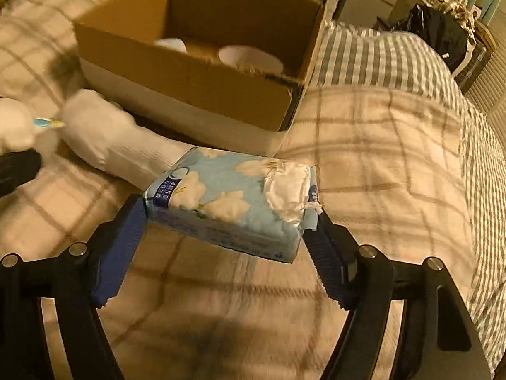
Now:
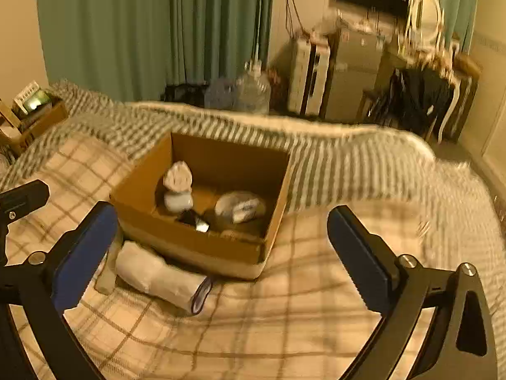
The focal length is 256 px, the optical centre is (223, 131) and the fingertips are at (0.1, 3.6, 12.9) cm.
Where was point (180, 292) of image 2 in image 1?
[150, 168]
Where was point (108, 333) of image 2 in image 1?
[38, 231]
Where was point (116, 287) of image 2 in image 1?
[59, 156]
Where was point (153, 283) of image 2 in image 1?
[112, 152]
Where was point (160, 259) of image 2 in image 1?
[126, 116]
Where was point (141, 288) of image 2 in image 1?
[94, 162]
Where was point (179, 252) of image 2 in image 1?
[160, 109]
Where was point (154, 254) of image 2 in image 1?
[119, 108]
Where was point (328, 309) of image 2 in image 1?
[380, 219]
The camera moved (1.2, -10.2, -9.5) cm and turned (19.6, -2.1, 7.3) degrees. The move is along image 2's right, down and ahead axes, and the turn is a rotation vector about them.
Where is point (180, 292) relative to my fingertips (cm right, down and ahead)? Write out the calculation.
In image 1: (150, 168)
Lens distortion: too large to triangulate
Depth by eye: about 25.7 cm
Right of the camera: about -5.1 cm
Down from the camera: about 19.0 cm
From the fingertips = (right, down, depth) - fingertips = (-5.1, 19.0, 25.7) - (0.1, 3.6, 12.9) = (-5.2, 15.4, 12.8) cm
Between the fingers? no
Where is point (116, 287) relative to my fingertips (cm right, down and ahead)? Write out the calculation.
In image 1: (59, 156)
Lens distortion: too large to triangulate
Depth by eye: about 27.1 cm
Right of the camera: about -14.2 cm
Down from the camera: about 20.6 cm
From the fingertips = (right, down, depth) - fingertips = (-14.2, 20.6, 27.1) - (0.1, 3.6, 12.9) = (-14.3, 17.0, 14.2) cm
Between the fingers? no
